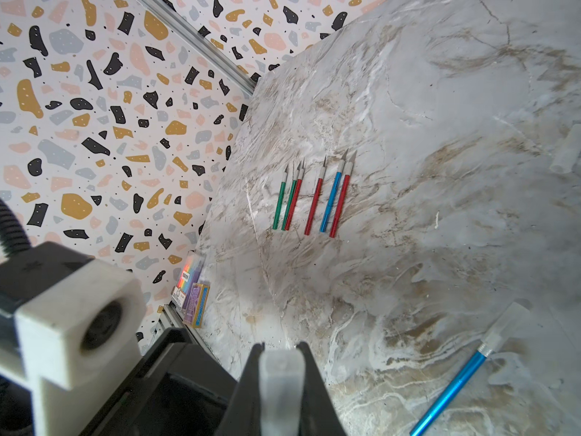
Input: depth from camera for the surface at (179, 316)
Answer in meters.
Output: It's roughly 0.664 meters from the lens.
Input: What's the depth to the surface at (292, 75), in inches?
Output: The camera is 25.0 inches from the surface at (292, 75).
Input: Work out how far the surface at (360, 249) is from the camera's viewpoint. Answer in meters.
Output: The depth is 0.327 meters.
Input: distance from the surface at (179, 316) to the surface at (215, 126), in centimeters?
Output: Roughly 55.1 centimeters.
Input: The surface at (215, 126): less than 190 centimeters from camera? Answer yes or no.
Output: Yes.
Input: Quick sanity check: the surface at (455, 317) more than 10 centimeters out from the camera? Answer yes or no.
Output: Yes.
